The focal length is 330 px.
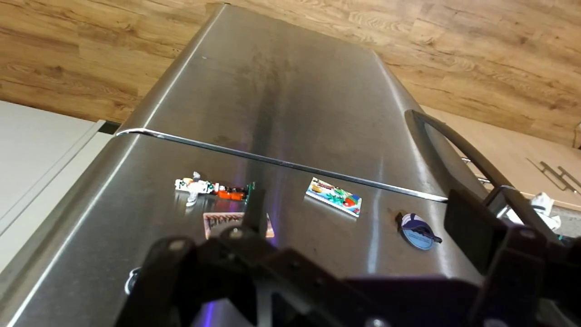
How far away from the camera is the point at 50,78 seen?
149.6 cm

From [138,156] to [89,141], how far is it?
132.5cm

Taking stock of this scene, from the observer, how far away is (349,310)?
0.073 m

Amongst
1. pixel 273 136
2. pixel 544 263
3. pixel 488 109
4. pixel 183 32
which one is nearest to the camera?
pixel 544 263

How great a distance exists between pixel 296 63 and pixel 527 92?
1289mm

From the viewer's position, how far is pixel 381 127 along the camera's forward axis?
2.572 ft

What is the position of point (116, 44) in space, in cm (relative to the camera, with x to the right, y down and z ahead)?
(-74.1, -50.8, 141.6)

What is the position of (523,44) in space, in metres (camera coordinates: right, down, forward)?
(1.025, -0.529, 1.471)

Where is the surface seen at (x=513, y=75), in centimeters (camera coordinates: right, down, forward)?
(103.5, -41.3, 155.5)

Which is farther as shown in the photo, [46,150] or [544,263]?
[46,150]

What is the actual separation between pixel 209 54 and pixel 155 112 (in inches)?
13.33

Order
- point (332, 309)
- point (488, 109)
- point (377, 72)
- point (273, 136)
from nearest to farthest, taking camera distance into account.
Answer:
point (332, 309), point (273, 136), point (377, 72), point (488, 109)

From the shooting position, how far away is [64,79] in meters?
1.498

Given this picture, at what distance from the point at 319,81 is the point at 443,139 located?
0.359m

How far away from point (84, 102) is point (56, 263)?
1.519m

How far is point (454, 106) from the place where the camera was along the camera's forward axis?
163.4 cm

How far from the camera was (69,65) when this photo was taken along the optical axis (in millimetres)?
1462

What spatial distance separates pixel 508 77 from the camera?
1.560 meters

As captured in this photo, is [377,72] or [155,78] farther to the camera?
[155,78]

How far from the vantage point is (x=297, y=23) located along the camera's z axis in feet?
4.563

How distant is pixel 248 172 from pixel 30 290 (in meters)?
0.281

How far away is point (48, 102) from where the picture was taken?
156.4 cm
